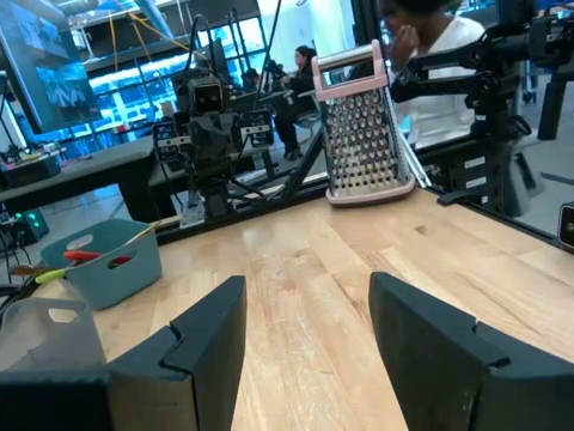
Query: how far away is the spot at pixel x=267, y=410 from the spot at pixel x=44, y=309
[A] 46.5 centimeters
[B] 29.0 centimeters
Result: B
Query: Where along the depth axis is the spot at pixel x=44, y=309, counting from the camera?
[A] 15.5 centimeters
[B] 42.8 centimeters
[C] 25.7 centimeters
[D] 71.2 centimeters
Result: B
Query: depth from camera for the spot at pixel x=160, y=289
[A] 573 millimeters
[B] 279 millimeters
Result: A
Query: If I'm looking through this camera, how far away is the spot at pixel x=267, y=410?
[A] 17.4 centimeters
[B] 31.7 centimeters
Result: B
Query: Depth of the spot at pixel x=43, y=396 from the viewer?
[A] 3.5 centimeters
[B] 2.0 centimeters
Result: A
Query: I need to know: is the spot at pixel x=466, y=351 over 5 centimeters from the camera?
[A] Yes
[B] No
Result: A
